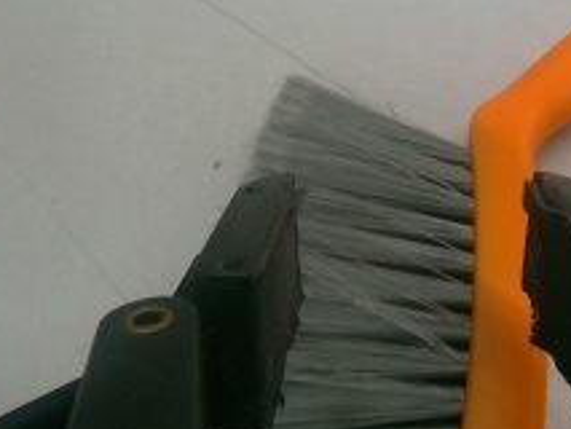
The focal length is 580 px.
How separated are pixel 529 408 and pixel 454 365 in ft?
0.063

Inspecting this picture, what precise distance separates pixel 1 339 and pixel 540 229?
5.68 inches

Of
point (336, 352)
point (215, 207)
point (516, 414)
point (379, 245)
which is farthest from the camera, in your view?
point (215, 207)

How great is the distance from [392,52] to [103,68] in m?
0.106

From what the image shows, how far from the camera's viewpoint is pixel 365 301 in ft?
0.468

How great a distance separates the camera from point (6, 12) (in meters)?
0.251

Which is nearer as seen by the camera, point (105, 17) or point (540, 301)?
point (540, 301)

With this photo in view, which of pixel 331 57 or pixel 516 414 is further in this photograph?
pixel 331 57

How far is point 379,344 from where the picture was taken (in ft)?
0.438

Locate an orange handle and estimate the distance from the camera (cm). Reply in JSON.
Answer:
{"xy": [542, 108], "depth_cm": 16.2}

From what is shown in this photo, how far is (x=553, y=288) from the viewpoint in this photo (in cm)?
8.4

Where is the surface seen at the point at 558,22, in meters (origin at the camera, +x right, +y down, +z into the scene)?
(0.096, -0.067, 0.191)

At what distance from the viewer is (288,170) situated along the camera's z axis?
17.9 centimetres

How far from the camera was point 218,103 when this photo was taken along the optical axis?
201 millimetres

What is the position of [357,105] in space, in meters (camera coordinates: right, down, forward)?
(0.024, -0.036, 0.188)

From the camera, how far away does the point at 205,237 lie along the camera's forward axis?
173mm

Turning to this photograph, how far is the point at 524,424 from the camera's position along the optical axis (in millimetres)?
108

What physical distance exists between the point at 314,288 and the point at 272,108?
0.237 ft
